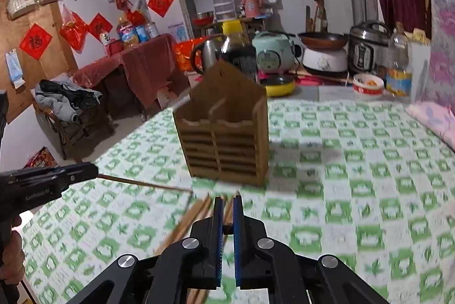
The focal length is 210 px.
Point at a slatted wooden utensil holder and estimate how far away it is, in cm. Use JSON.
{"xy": [221, 126], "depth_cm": 30.6}
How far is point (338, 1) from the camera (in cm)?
148.8
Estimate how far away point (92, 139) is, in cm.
194.4
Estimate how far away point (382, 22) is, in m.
0.616
